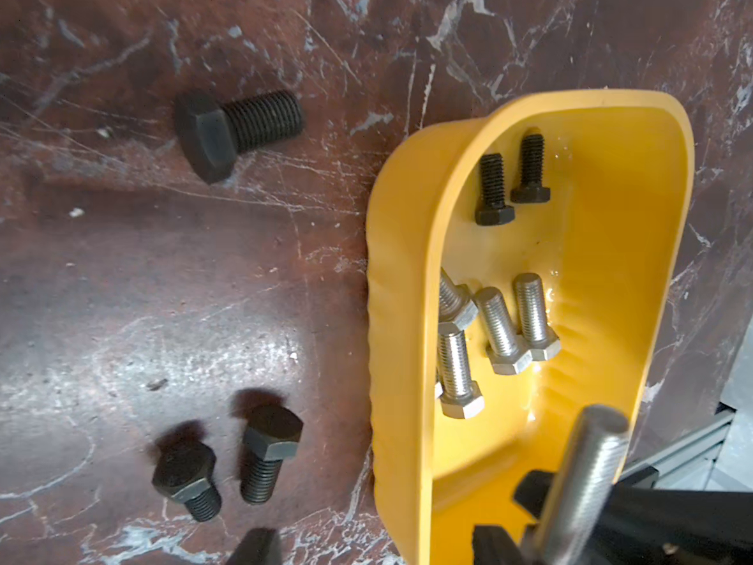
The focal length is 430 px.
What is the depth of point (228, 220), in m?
0.165
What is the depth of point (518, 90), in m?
0.220
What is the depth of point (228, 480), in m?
0.203
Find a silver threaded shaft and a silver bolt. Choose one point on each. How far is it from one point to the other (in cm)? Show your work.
Silver threaded shaft: pixel (491, 304), depth ~ 23.7 cm
Silver bolt: pixel (508, 352), depth ~ 25.0 cm
Gap in the image plane ~ 2.9 cm
Depth gap = 25.0 - 23.7 = 1.3 cm
Distance = sqrt(gap in the image plane**2 + depth gap**2) = sqrt(2.9**2 + 1.3**2) = 3.2 cm
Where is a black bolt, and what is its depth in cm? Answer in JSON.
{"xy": [496, 214], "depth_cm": 21.3}
